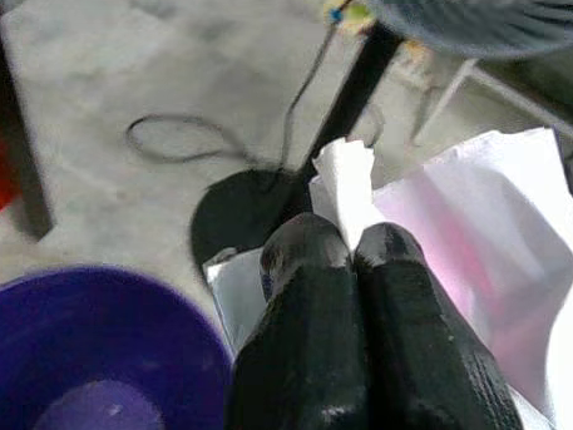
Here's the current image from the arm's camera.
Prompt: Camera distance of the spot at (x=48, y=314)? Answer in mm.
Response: 506 mm or so.

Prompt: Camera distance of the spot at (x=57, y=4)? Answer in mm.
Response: 1000 mm or so.

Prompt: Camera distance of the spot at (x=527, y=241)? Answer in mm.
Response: 108 mm or so.

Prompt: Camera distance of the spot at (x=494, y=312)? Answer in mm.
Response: 116 mm or so.

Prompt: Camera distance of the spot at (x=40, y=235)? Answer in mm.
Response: 791 mm or so.

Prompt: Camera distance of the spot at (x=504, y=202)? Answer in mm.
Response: 110 mm or so.

